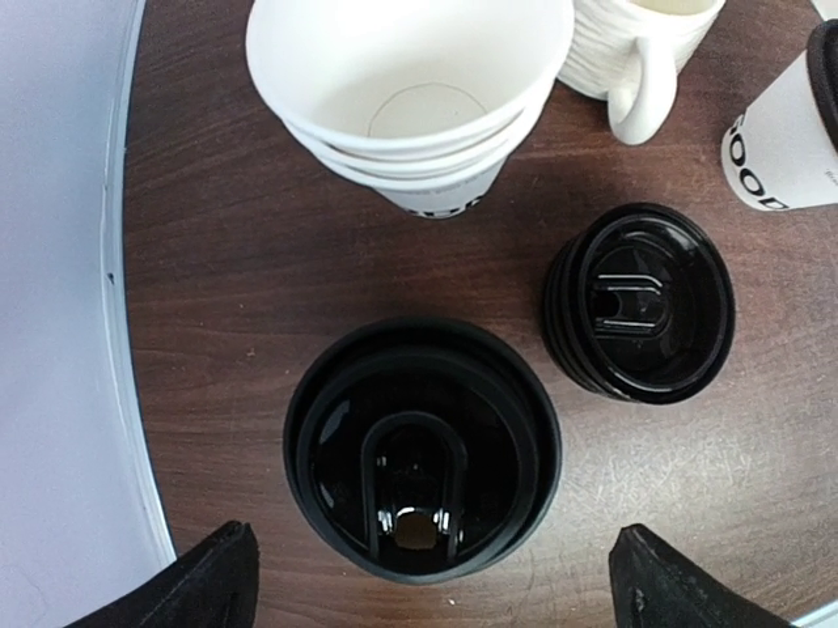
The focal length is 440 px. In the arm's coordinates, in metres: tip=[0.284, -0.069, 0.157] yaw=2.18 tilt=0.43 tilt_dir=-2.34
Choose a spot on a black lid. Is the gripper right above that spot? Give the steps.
Black lid: at (423, 445)
Where the gripper would land: (443, 508)
Error right in the image ≈ -0.005 m
Error up in the image ≈ 0.018 m
Image right, in the arm's axes = (cos(yaw), sin(yaw)) = (cos(2.18), sin(2.18)) = (-0.572, 0.820)
Image up, in the arm's axes = (-sin(yaw), cos(yaw)) = (-0.820, -0.572)
Move = error right × image right + error up × image up = -0.005 × (-0.572, 0.820) + 0.018 × (-0.820, -0.572) = (-0.012, -0.014) m
Goal = tip + move = (0.284, -0.069) + (-0.012, -0.014) = (0.272, -0.083) m
Length of the move = √((-0.012)² + (-0.014)²) = 0.018 m
Lined up (within 0.02 m)? 0.018 < 0.02, so yes
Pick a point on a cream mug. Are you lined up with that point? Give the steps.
Cream mug: at (633, 46)
Where the gripper would land: (443, 508)
Error right in the image ≈ 0.088 m
Error up in the image ≈ 0.185 m
Image right, in the arm's axes = (cos(yaw), sin(yaw)) = (cos(2.18), sin(2.18)) = (-0.572, 0.820)
Image up, in the arm's axes = (-sin(yaw), cos(yaw)) = (-0.820, -0.572)
Move = error right × image right + error up × image up = 0.088 × (-0.572, 0.820) + 0.185 × (-0.820, -0.572) = (-0.202, -0.034) m
Goal = tip + move = (0.284, -0.069) + (-0.202, -0.034) = (0.082, -0.103) m
Length of the move = √((-0.202)² + (-0.034)²) = 0.205 m
Lined up (within 0.02 m)? 0.205 ≥ 0.02, so no
